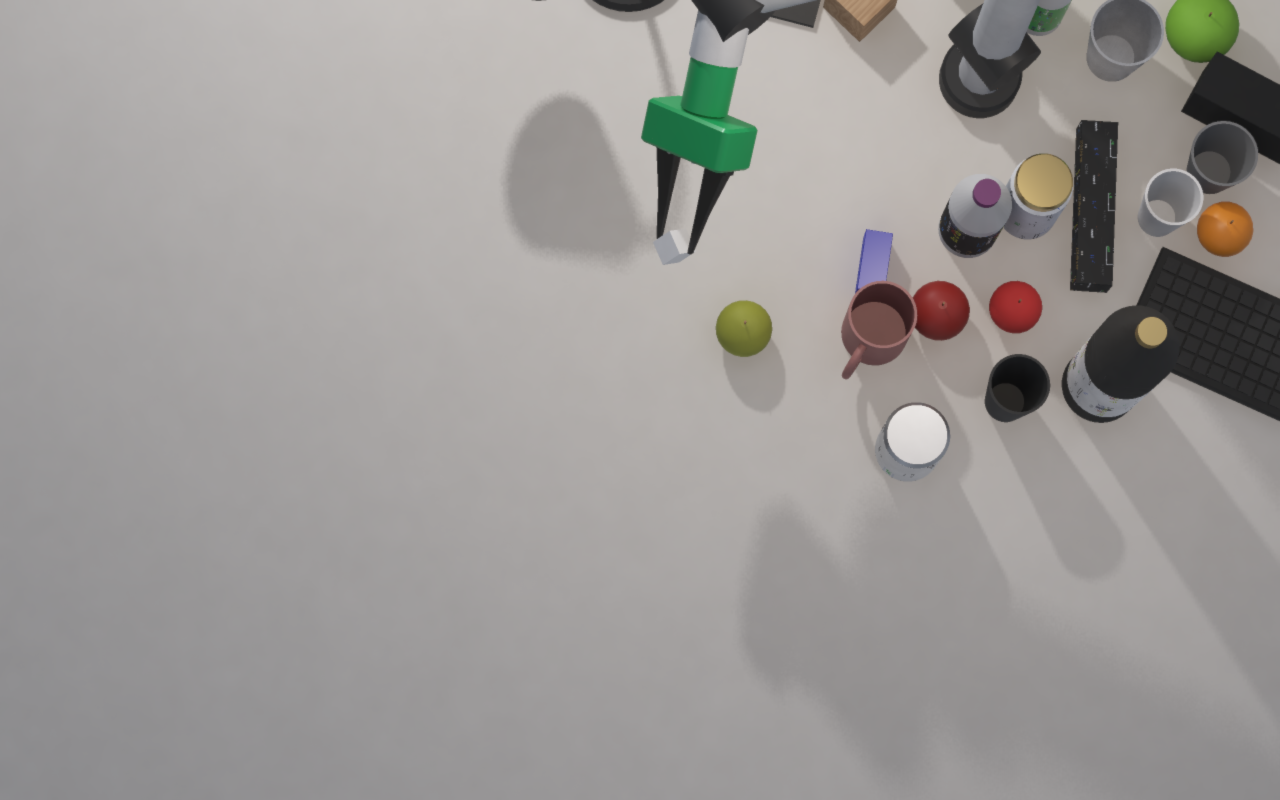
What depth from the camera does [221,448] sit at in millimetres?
2983

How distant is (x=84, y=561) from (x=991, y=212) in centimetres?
109.3

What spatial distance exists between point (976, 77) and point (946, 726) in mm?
735

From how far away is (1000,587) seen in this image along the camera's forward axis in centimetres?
295.7

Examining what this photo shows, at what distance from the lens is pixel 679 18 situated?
307.3 centimetres

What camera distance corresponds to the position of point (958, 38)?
290.9 cm

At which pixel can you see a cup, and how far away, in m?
[1123,38], 3.064 m

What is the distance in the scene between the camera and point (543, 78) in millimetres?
3060

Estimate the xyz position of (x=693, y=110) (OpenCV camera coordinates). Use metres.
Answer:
(0.055, -0.299, 2.693)

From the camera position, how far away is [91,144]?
3045mm

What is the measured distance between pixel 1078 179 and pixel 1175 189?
11.0 cm

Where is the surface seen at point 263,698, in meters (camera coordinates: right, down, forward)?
(-0.423, 0.335, 2.934)

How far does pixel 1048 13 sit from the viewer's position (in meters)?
2.987

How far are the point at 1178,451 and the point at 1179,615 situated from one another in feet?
0.616

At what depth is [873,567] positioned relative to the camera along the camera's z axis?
2.960 meters
